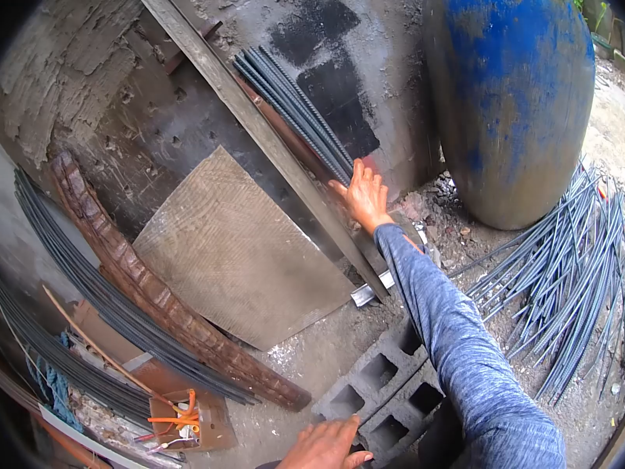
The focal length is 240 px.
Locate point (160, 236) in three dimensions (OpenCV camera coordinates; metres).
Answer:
(-0.377, 0.004, 0.511)

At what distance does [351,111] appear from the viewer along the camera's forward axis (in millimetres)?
565

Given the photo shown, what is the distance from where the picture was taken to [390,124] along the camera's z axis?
2.076 ft

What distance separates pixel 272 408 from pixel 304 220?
2.138ft

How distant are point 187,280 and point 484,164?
82.6 cm

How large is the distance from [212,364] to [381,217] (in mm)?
512

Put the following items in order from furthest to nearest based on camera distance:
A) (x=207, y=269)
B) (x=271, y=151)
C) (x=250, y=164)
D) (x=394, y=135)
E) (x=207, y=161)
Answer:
(x=394, y=135) > (x=207, y=269) > (x=250, y=164) > (x=207, y=161) > (x=271, y=151)

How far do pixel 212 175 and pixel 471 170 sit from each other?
63.6 cm

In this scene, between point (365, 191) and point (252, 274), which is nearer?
point (365, 191)

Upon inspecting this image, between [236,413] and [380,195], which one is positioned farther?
[236,413]

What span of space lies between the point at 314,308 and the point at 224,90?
2.088ft

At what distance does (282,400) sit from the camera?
0.57m

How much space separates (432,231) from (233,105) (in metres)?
0.74

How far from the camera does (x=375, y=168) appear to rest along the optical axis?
730 mm

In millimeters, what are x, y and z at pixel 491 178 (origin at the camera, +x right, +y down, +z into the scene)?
(447, -142, 468)

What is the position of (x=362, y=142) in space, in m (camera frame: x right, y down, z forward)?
(0.143, -0.266, 0.652)

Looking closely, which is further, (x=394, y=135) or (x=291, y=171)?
(x=394, y=135)

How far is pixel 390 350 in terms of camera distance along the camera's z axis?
1.575 ft

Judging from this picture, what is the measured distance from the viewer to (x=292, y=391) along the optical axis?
587 millimetres

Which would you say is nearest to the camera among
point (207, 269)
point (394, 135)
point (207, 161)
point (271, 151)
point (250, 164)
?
point (271, 151)

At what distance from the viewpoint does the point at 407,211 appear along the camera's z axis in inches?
33.73

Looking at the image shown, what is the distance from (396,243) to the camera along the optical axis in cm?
39.7

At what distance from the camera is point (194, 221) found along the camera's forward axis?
0.52 metres
